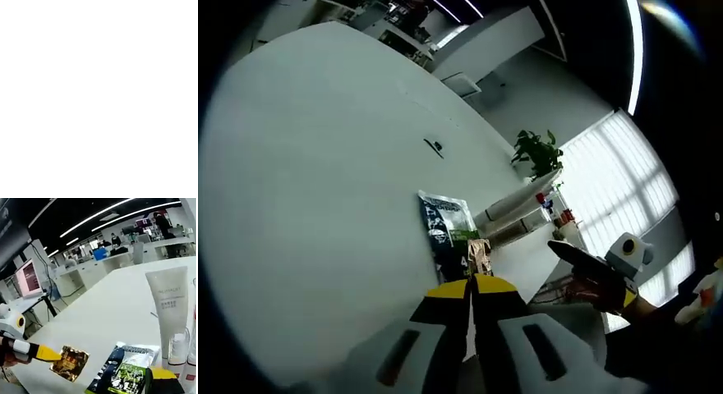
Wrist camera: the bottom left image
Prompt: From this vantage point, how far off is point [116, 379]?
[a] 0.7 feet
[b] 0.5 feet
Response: a

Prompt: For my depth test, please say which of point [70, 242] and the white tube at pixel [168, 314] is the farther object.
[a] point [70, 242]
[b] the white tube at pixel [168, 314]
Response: a

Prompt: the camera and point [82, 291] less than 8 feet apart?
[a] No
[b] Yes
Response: a

